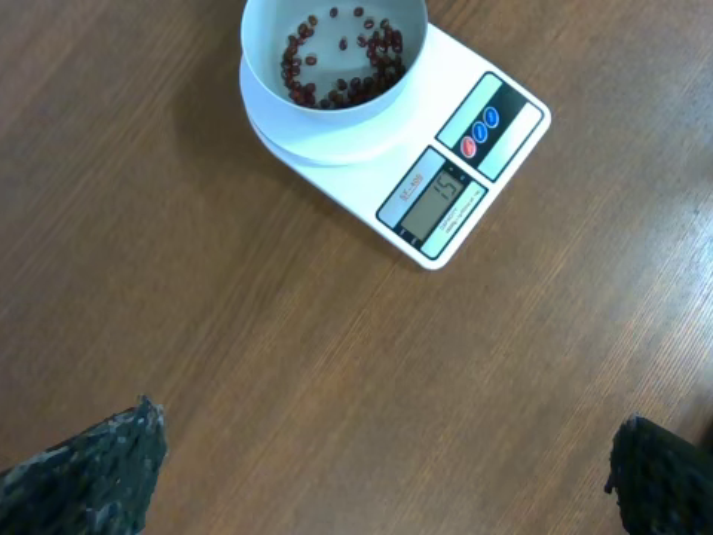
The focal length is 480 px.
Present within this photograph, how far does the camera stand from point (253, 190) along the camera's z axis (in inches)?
15.42

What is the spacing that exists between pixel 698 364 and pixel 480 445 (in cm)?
16.7

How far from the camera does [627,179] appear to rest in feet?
1.150

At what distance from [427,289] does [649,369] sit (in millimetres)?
170

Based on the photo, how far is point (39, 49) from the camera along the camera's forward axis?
1.449 ft

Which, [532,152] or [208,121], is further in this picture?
[208,121]

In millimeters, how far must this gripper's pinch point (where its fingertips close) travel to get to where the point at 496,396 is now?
269

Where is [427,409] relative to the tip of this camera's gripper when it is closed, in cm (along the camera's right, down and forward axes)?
(4.5, 6.9, 25.1)

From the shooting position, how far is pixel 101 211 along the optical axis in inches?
16.05

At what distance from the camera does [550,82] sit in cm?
37.1

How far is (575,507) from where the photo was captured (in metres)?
0.321

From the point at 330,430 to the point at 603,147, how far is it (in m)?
0.297

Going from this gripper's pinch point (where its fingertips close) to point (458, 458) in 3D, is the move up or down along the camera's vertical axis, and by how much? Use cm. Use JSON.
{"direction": "down", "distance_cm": 10.2}

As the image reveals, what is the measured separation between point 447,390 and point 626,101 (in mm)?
263

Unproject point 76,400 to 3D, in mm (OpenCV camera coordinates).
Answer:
(-213, 102, 385)

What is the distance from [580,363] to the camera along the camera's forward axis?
0.335 metres

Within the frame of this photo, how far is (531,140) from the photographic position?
351 mm

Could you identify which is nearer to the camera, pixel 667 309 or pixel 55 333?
pixel 667 309

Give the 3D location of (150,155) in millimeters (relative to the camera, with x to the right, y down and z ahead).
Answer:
(-168, -92, 410)

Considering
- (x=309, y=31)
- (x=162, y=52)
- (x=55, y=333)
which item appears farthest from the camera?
(x=162, y=52)

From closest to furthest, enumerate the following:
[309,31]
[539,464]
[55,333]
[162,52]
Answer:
[539,464], [309,31], [55,333], [162,52]

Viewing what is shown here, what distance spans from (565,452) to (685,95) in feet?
0.944

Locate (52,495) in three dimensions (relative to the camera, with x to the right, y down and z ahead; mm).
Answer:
(-41, 31, 69)

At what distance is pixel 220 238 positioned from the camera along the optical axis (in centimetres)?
38.9

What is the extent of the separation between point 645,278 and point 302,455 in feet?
0.928

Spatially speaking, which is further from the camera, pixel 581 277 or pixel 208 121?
pixel 208 121

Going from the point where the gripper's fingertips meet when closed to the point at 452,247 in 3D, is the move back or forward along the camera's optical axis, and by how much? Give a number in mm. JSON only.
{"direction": "forward", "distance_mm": 252}
